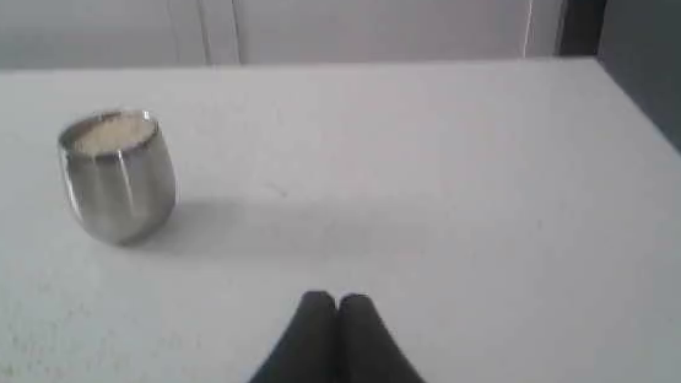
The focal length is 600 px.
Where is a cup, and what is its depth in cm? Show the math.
Position in the image: (119, 177)
Opposite edges: (67, 191), (171, 162)
Span in the image = sqrt((171 - 67)**2 + (191 - 162)**2) = 108 px
Physical span ~ 7.3 cm
Distance = focal length * physical span / span in the image = 600 * 7.3 / 108 = 40.6 cm
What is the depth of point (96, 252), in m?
0.433
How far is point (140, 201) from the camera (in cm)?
42.4
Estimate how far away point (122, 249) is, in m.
0.435
